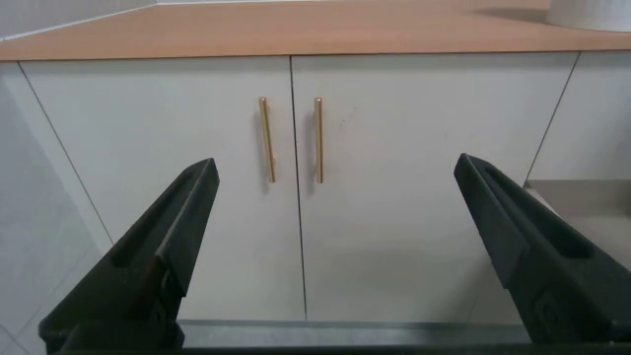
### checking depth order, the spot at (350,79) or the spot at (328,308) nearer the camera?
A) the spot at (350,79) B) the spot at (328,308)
A)

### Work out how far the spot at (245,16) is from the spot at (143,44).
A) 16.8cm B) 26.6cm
B)

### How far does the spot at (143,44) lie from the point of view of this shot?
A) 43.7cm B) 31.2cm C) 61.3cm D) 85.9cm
A)

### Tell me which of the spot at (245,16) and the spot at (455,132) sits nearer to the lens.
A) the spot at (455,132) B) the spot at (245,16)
A)

